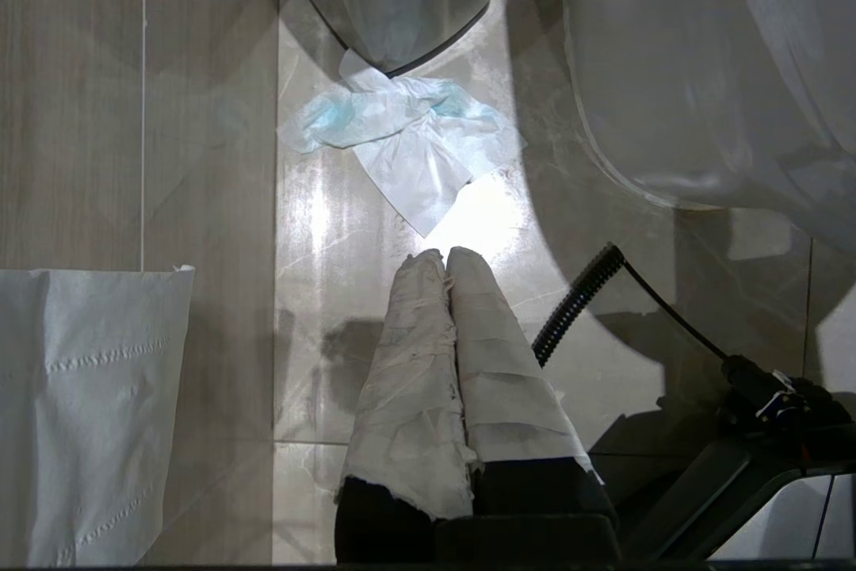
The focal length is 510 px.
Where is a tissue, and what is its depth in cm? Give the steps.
Location: (427, 137)
Edge pixels: (373, 180), (441, 79)
Apparent size = √((441 - 373)² + (180 - 79)²) = 122 px
Real size ≈ 14.0 cm
Distance = focal length × real size / apparent size = 510 × 14.0 / 122 = 58.5 cm
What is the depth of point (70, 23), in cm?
25.7
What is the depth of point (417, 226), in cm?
59.8
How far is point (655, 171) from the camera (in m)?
0.536
